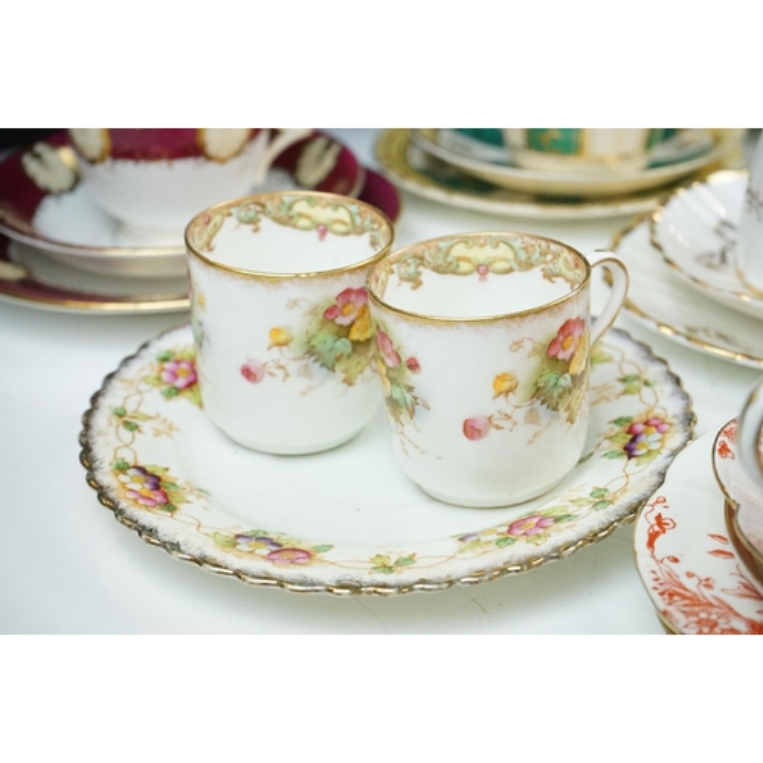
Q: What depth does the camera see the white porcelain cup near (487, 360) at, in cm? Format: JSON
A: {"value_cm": 48.0}
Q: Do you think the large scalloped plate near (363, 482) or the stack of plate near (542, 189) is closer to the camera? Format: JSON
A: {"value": "large scalloped plate"}
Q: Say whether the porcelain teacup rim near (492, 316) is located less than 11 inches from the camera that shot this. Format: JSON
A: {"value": false}
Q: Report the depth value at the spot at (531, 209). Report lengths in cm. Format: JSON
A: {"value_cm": 69.0}
